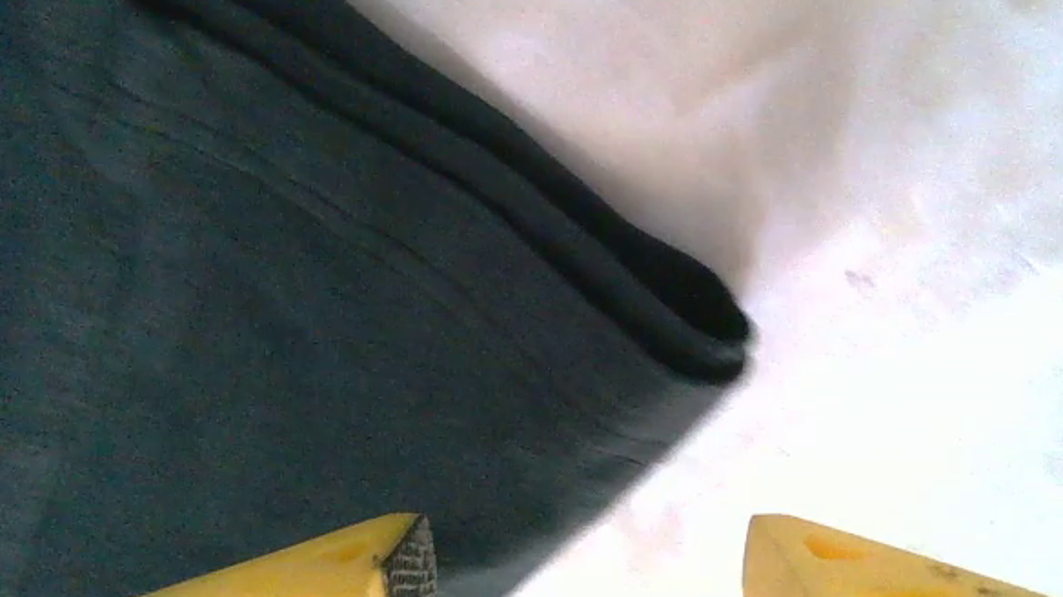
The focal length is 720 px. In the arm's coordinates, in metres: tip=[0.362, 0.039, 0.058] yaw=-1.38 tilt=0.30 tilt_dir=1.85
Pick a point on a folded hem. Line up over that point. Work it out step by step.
Folded hem: pixel (674, 308)
Spot straight below the gripper: (656, 368)
Error right in the image ~ 0.002 m
Error up in the image ~ 0.011 m
Image right, in the arm's axes = (cos(yaw), sin(yaw)) = (cos(-1.38), sin(-1.38)) = (0.190, -0.982)
Image up, in the arm's axes = (-sin(yaw), cos(yaw)) = (0.982, 0.190)
Move = error right * image right + error up * image up = 0.002 * (0.190, -0.982) + 0.011 * (0.982, 0.190) = (0.011, 0.000) m
New position = tip + move = (0.362, 0.039) + (0.011, 0.000) = (0.373, 0.039) m
Length of the move = sqrt(0.011**2 + 0.000**2) = 0.011 m
Lined up already (within 0.02 m)? 0.011 < 0.02, so yes
